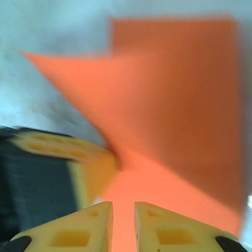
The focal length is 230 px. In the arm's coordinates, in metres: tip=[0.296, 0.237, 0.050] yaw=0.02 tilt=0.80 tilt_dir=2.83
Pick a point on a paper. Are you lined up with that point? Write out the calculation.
Paper: at (180, 118)
Where the gripper would land if lowered vertically: (179, 178)
Offset right in the picture ≈ 0.000 m
Offset up in the picture ≈ 0.033 m
Picture right, in the arm's axes = (cos(yaw), sin(yaw)) = (cos(0.02), sin(0.02)) = (1.000, 0.020)
Picture up, in the arm's axes = (-sin(yaw), cos(yaw)) = (-0.020, 1.000)
Move = offset right · picture right + offset up · picture up = 0.000 · (1.000, 0.020) + 0.033 · (-0.020, 1.000) = (-0.001, 0.033) m
Goal = tip + move = (0.296, 0.237) + (-0.001, 0.033) = (0.295, 0.270) m
Distance to move = √((-0.001)² + 0.033²) = 0.033 m
Lined up (within 0.02 m)? 0.033 ≥ 0.02, so no
